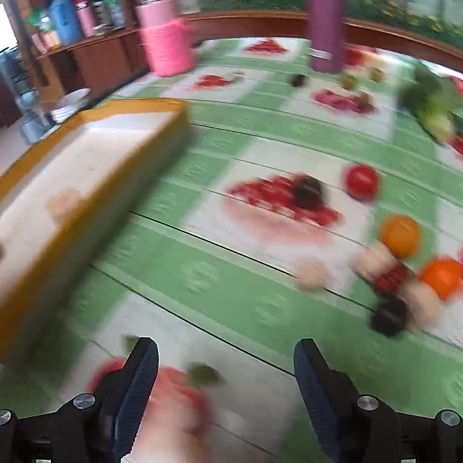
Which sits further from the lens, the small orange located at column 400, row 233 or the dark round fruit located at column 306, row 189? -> Of the dark round fruit located at column 306, row 189 and the small orange located at column 400, row 233, the camera is farther from the dark round fruit.
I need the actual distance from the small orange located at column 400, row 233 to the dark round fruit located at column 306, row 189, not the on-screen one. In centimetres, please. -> The Euclidean distance from the small orange located at column 400, row 233 to the dark round fruit located at column 306, row 189 measures 8 centimetres.
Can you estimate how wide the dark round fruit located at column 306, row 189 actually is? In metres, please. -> A grasp on the dark round fruit located at column 306, row 189 requires a jaw opening of about 0.02 metres.
